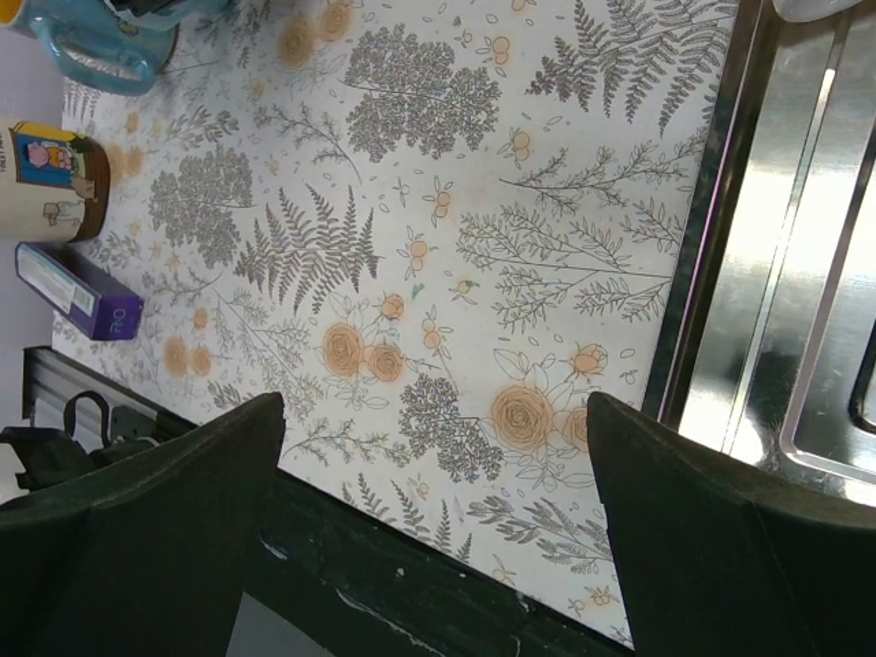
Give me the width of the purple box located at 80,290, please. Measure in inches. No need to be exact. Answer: 2
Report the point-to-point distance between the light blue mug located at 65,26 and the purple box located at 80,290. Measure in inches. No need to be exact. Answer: 9
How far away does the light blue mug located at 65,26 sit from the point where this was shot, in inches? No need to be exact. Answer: 16
